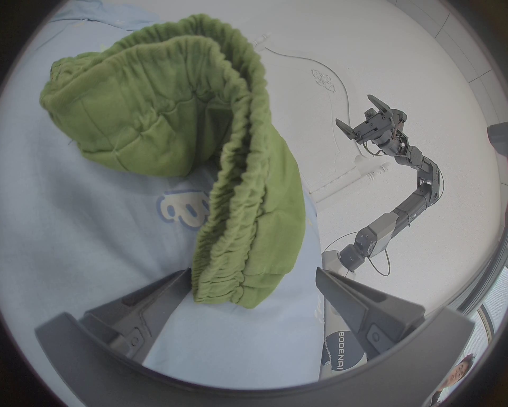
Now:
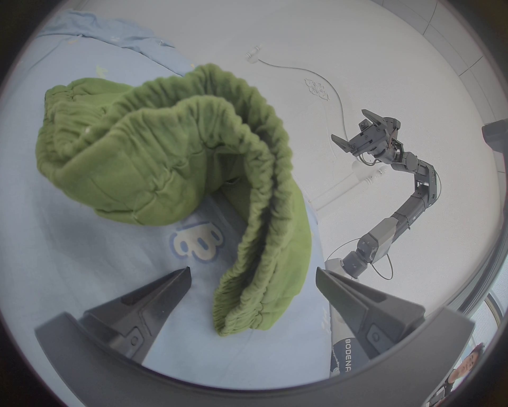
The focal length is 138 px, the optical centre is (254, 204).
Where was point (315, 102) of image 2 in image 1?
[321, 94]
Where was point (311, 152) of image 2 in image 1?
[314, 143]
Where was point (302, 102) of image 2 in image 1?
[308, 92]
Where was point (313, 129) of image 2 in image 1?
[317, 120]
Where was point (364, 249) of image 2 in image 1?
[362, 242]
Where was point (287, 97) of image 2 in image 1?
[292, 87]
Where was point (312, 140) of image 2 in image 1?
[316, 131]
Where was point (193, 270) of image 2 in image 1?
[179, 235]
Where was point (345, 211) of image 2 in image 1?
[345, 205]
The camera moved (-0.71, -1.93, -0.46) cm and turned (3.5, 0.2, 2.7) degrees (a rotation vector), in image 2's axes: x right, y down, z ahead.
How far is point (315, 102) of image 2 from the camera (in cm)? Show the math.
Match in image 1: (321, 94)
Lens distortion: too large to triangulate
Estimated depth: about 74.5 cm
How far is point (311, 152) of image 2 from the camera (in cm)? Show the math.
Match in image 1: (314, 143)
Lens distortion: too large to triangulate
Estimated depth: about 82.8 cm
